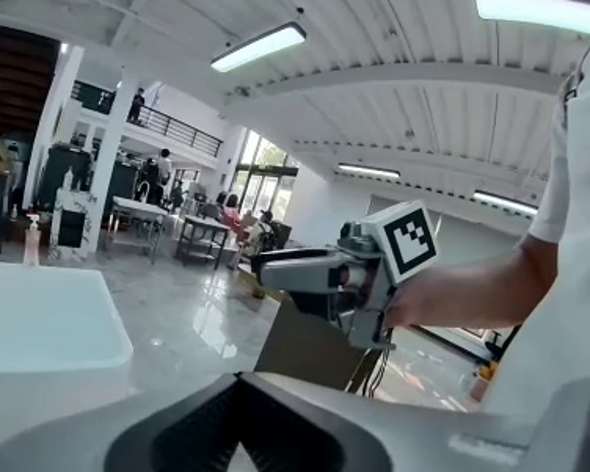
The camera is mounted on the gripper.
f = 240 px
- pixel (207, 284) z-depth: 10.3 feet
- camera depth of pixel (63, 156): 6.9 feet
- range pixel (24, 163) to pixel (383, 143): 18.7 feet
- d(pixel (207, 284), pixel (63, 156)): 8.9 feet
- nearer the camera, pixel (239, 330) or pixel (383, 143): Pixel (239, 330)
